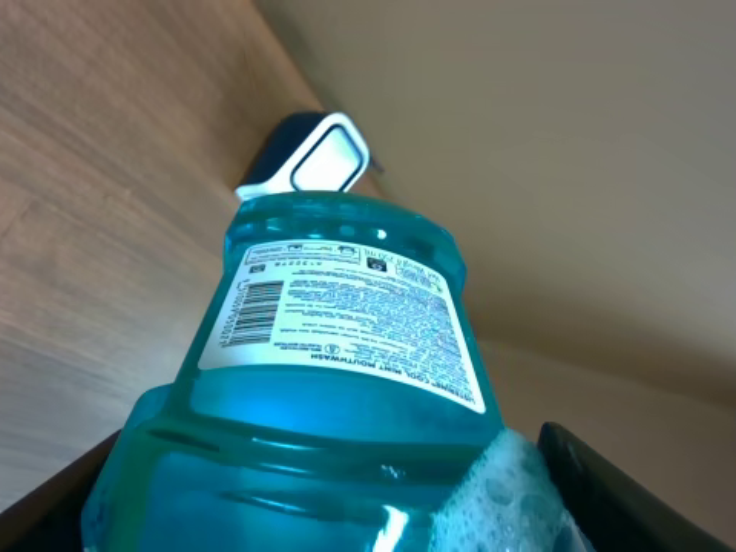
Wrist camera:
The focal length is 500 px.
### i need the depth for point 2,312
14.2 in

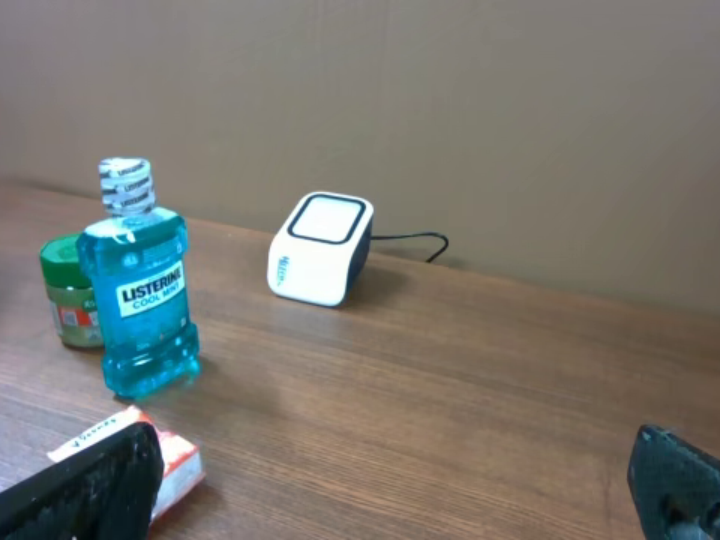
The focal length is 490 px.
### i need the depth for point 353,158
25.5 in

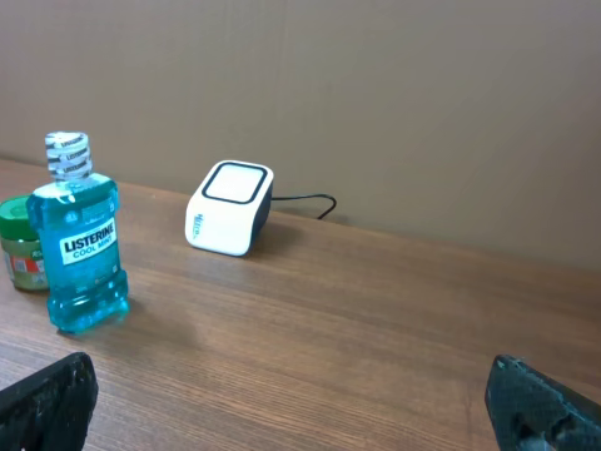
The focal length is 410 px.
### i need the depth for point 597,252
23.3 in

